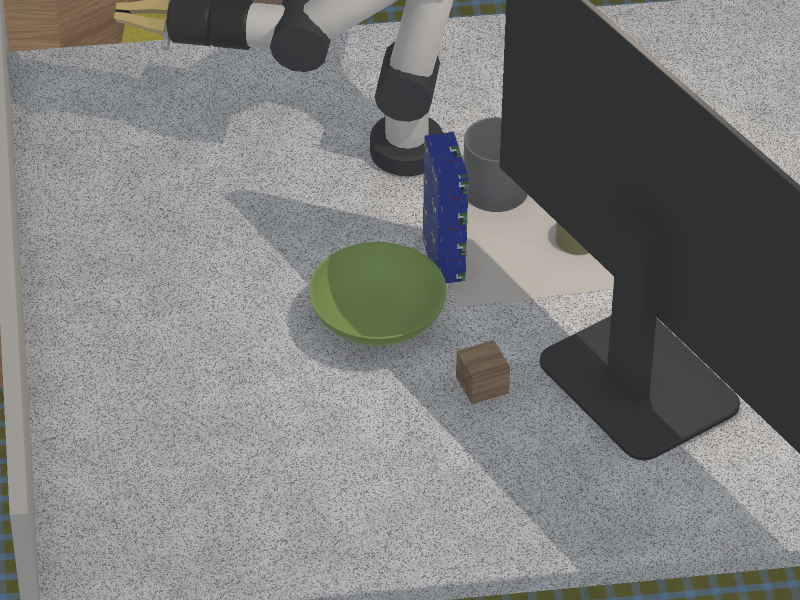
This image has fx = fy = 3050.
Q: the depth at the monitor at (x=656, y=231)? Answer in m.
A: 3.59
Q: the depth at the point at (x=299, y=259)? Answer in m.
A: 3.95
Q: the depth at the box at (x=445, y=205)? Answer in m.
A: 3.83
